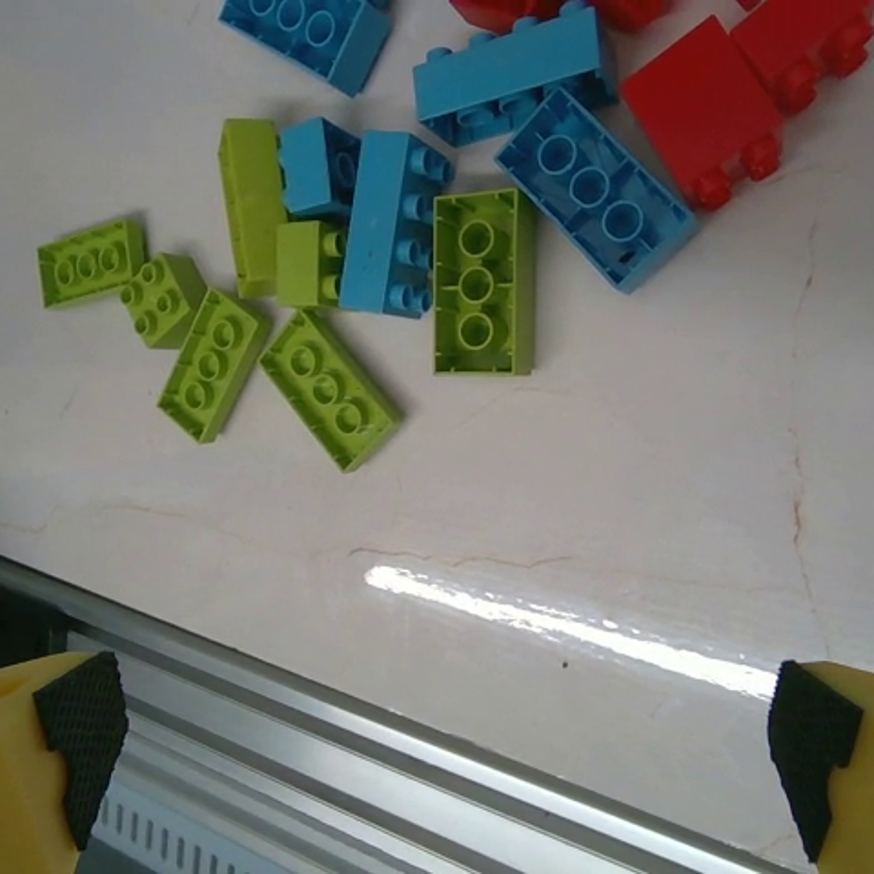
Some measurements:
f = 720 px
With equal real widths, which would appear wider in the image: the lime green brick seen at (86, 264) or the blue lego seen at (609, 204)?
the blue lego
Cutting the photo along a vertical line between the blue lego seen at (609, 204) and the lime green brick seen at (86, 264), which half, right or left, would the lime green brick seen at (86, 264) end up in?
left
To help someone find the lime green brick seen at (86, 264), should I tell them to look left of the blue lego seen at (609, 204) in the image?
yes
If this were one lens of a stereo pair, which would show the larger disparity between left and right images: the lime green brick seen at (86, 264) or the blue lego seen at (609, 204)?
the blue lego
